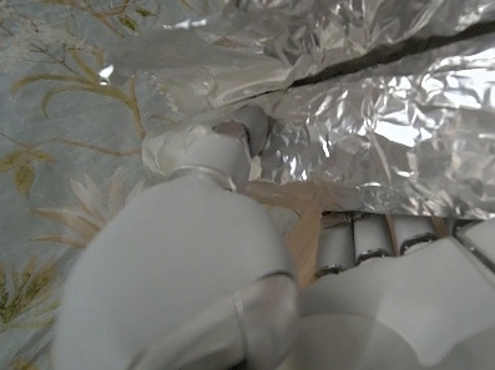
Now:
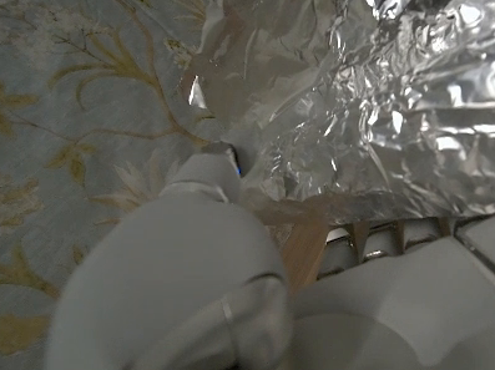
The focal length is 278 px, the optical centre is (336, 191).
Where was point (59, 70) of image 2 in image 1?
[28, 76]
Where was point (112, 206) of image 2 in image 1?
[58, 221]
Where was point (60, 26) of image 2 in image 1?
[40, 37]
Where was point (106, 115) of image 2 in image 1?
[72, 126]
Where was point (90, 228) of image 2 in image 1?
[23, 244]
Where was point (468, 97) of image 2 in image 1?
moved
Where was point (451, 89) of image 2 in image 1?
moved
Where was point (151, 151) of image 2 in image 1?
[116, 168]
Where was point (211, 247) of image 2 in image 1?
moved
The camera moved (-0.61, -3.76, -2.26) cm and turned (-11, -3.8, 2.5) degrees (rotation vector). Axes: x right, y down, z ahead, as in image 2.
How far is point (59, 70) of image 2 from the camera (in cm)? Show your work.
Match in image 1: (28, 76)
Lens distortion: small, but non-square pixels can throw off triangulation
Depth by eye ≈ 37.4 cm
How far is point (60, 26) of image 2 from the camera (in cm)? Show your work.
Match in image 1: (40, 37)
Lens distortion: small, but non-square pixels can throw off triangulation
Depth by eye ≈ 39.0 cm
